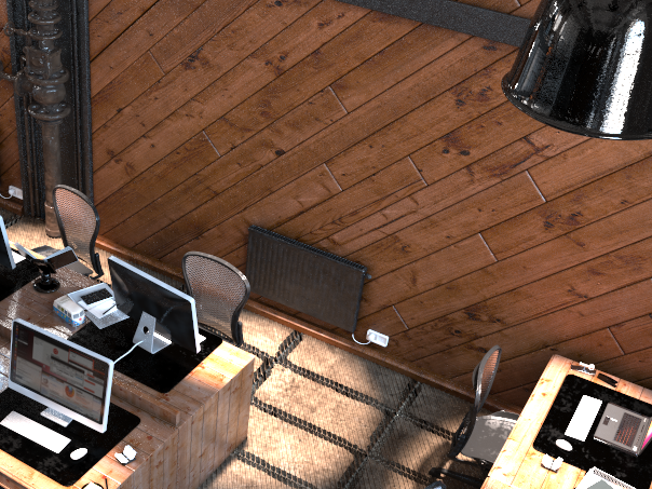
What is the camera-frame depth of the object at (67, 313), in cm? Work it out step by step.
Edges: (55, 299), (83, 322)
Physical span across the view ~ 25.0 cm
Span in pixels = sqrt((83 - 55)**2 + (322 - 299)**2) = 36 px
Focal length ~ 960 px
Depth = focal length * physical span / span in pixels = 960 * 25.0 / 36 = 666.7 cm
